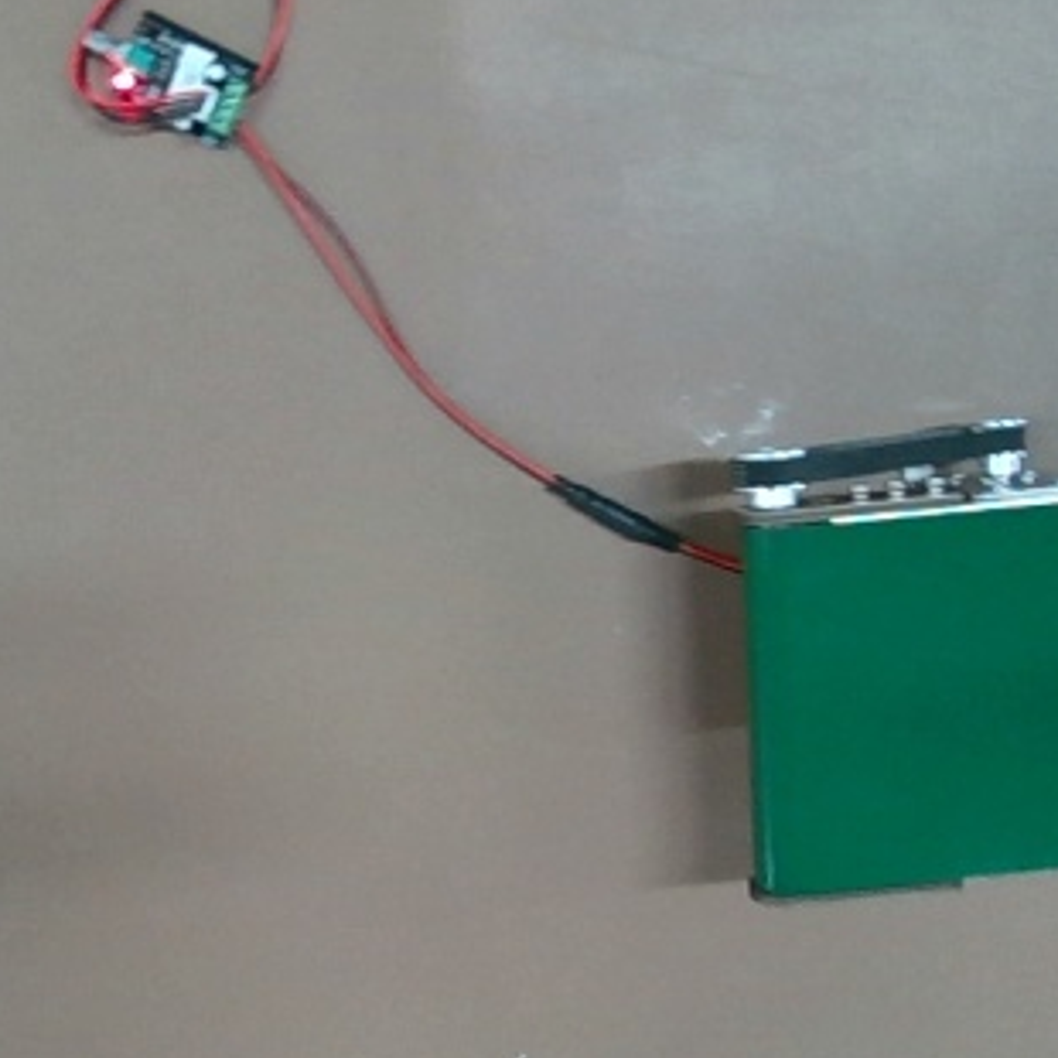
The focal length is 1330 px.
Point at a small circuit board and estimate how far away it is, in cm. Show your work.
Position in the image: (172, 59)
Opposite edges: (121, 49), (243, 110)
Size in the image = sqrt((243 - 121)**2 + (110 - 49)**2) = 136 px
Actual size ~ 5.2 cm
Distance from the camera = focal length * actual size / size in the image = 1330 * 5.2 / 136 = 50.9 cm
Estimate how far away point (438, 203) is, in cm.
52.9
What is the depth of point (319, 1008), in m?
0.606
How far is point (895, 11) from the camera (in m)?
0.516
